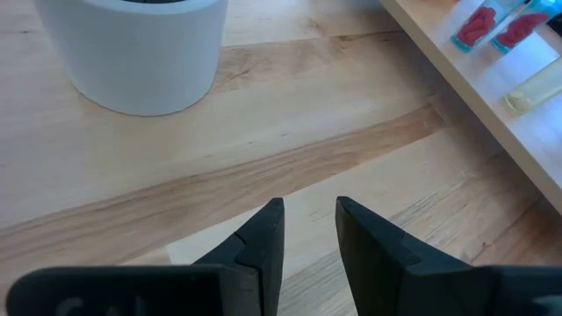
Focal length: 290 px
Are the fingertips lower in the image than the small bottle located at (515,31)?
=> Yes.
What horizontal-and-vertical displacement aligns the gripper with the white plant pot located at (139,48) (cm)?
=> Needs 7.6 cm to the left and 6.0 cm up to point at the white plant pot.
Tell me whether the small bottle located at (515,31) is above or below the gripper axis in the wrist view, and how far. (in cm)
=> Around 8.1 cm up, I think.
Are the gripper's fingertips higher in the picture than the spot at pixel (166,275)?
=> Yes.
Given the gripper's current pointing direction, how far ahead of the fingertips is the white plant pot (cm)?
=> It's 4.2 cm.
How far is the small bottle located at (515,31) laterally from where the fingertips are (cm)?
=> Roughly 21.4 cm to the right.
